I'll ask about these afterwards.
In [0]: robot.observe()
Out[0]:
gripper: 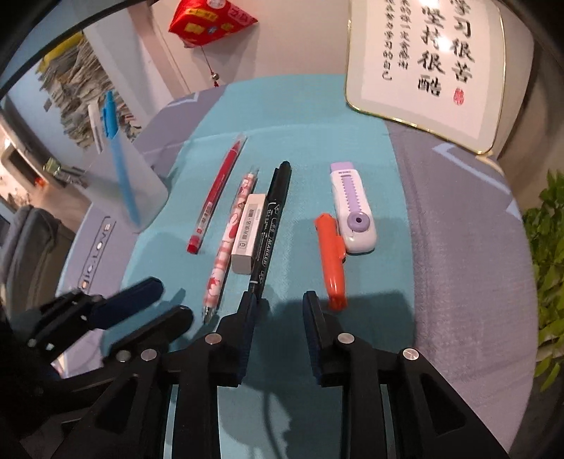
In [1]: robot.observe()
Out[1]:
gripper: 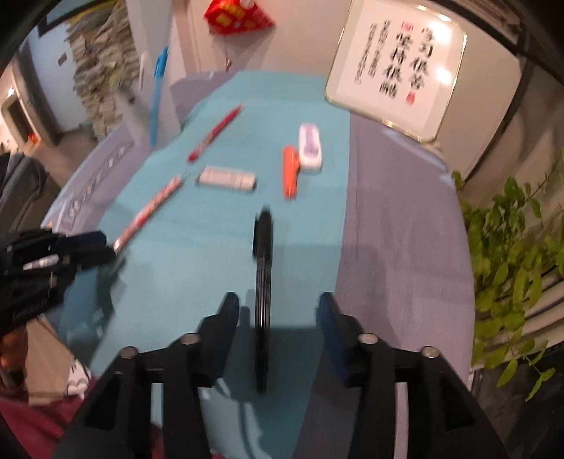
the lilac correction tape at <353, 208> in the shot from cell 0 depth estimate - 0.142 m
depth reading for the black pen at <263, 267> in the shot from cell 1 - 0.157 m
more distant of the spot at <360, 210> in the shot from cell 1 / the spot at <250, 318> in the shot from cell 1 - The spot at <360, 210> in the shot from cell 1
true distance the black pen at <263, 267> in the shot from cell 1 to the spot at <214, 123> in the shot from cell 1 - 0.231 m
